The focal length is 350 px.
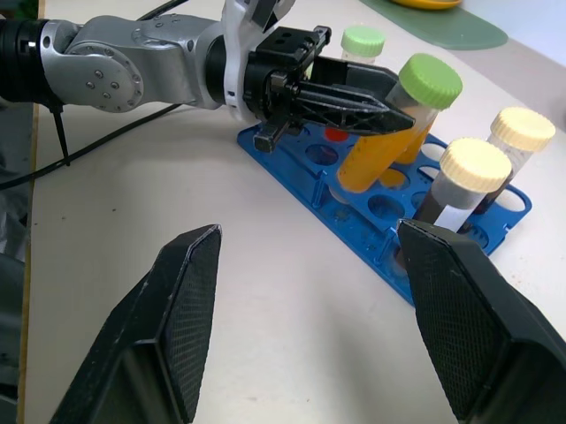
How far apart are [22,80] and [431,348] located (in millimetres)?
292

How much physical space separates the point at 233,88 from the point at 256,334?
158mm

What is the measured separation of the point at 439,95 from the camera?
0.740 feet

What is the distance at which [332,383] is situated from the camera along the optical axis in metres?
0.209

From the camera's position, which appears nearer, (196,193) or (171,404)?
(171,404)

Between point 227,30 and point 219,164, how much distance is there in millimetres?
140

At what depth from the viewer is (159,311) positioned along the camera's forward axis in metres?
0.062

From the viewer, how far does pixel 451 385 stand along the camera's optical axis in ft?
0.236

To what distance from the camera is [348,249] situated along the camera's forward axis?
0.916ft

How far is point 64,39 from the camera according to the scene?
0.781 feet

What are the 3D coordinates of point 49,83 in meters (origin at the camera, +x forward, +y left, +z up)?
(0.244, 0.161, 0.090)

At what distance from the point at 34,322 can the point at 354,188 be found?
23.4 cm

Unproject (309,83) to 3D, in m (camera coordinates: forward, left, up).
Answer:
(0.226, -0.021, 0.082)

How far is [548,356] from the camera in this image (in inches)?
2.18

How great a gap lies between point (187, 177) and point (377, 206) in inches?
6.47

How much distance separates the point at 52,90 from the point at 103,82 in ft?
0.142

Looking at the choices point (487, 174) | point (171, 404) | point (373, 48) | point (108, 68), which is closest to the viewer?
point (171, 404)

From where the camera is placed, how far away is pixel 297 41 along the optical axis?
0.231 m

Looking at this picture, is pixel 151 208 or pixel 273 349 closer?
pixel 273 349

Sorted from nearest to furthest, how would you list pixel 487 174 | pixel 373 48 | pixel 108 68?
pixel 487 174
pixel 108 68
pixel 373 48

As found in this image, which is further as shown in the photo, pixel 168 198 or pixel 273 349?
pixel 168 198

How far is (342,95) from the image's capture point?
220 millimetres

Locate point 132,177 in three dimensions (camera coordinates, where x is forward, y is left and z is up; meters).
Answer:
(0.302, 0.126, 0.028)
